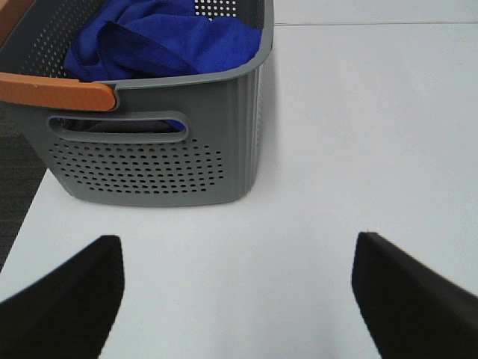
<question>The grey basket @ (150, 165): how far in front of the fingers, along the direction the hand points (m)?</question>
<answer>Close to 0.237 m.</answer>
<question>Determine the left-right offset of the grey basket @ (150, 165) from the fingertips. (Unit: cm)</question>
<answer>Just about 8.2 cm to the left.</answer>
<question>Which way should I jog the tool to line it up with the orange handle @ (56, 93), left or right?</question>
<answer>Confirmed: left.</answer>
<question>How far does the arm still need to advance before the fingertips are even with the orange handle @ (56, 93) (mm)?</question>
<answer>Approximately 185 mm.</answer>
